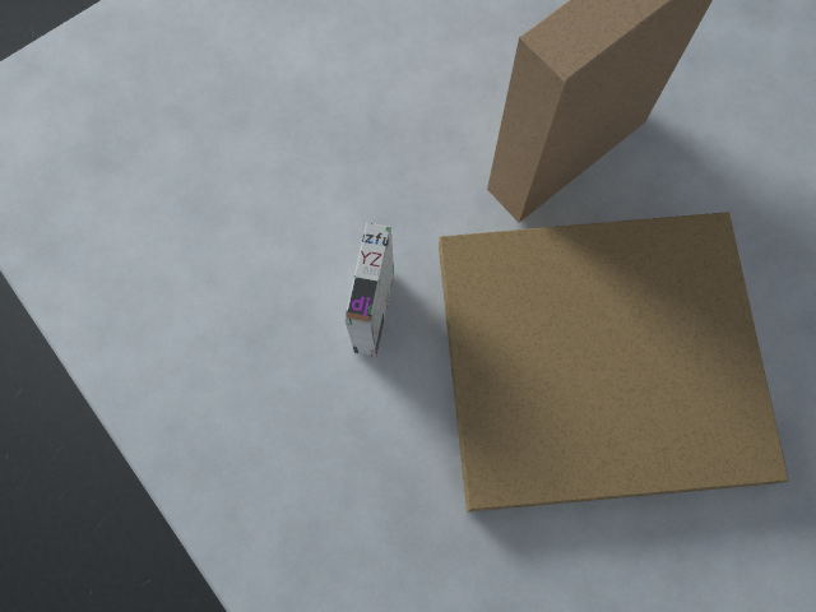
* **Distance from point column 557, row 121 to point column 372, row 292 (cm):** 13 cm
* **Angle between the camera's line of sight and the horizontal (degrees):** 73°
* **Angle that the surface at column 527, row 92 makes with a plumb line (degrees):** 0°
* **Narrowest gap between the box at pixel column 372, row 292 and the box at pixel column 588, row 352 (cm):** 3 cm
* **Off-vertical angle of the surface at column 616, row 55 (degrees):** 0°
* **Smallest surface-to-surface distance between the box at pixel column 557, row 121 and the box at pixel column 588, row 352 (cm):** 1 cm
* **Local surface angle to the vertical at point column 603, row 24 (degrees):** 90°
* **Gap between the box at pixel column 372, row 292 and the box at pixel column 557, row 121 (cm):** 8 cm
